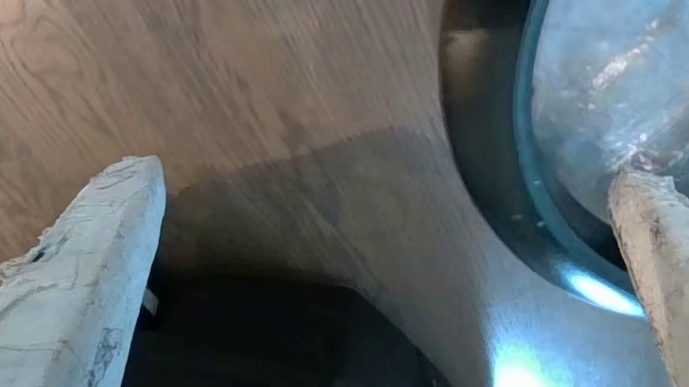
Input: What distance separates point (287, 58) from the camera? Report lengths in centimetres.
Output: 51.3 centimetres
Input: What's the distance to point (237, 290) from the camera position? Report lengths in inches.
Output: 24.2 inches
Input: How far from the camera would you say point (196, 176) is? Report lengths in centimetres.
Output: 59.9 centimetres
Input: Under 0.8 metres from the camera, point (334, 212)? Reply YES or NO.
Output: YES
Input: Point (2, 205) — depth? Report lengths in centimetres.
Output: 63.7 centimetres
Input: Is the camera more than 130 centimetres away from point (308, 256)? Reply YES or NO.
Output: NO
